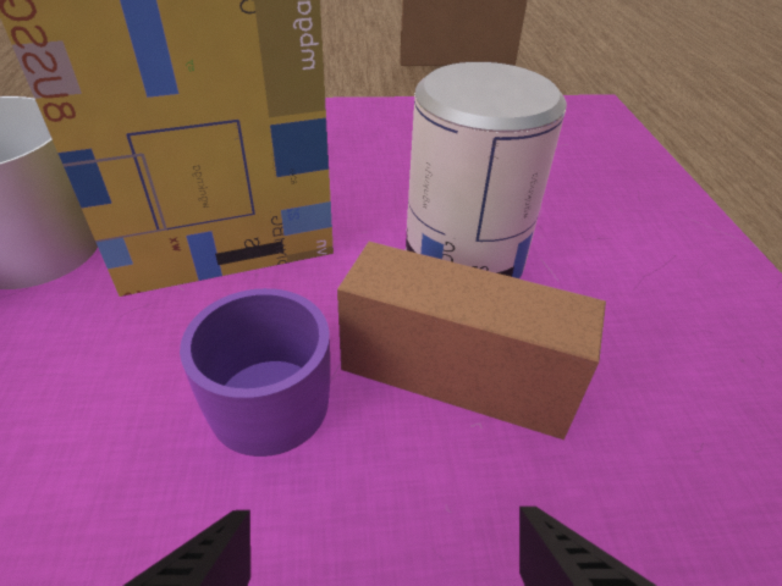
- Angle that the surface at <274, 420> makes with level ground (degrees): 88 degrees
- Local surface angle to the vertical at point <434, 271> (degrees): 90 degrees
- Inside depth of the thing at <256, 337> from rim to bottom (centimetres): 4.4 cm
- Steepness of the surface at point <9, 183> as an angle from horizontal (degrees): 88 degrees
